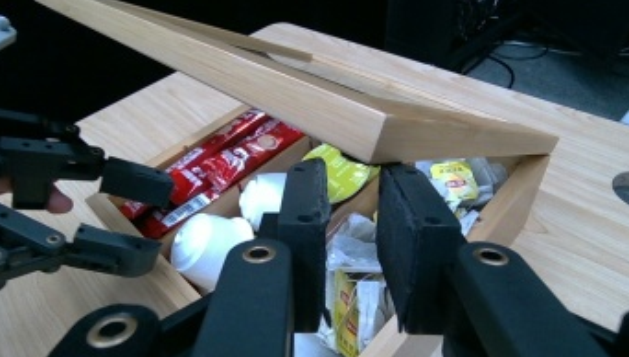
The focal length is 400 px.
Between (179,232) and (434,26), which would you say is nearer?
(179,232)

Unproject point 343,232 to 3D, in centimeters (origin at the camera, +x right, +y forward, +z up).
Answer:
(1.7, 24.2, -3.3)

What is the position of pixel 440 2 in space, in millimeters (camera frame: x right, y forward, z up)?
(440, 1388, 614)

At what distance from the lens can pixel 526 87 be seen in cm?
155.4

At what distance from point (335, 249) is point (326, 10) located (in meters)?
1.318

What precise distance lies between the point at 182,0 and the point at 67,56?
0.307 meters

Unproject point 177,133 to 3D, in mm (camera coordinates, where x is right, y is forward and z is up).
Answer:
(-153, 448, 50)

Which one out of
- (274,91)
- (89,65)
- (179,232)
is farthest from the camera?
(89,65)

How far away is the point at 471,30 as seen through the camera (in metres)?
1.618

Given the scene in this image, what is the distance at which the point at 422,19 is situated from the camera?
57.73 inches

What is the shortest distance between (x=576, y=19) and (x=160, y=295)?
1.714 meters

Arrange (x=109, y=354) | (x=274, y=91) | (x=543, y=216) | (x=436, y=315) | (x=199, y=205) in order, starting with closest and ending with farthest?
(x=109, y=354), (x=436, y=315), (x=274, y=91), (x=199, y=205), (x=543, y=216)

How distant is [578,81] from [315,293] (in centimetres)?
183.4

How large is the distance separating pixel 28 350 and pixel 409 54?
61.18 inches

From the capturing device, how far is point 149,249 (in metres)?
0.197

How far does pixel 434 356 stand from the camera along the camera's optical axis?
248 mm

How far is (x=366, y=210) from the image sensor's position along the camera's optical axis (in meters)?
0.261

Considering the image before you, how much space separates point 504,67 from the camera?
5.475 feet

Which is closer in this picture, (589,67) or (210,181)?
(210,181)

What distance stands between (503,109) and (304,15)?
3.441 feet

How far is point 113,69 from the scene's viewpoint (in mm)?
925

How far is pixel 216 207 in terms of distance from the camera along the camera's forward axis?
0.266 metres

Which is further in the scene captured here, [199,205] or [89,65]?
[89,65]
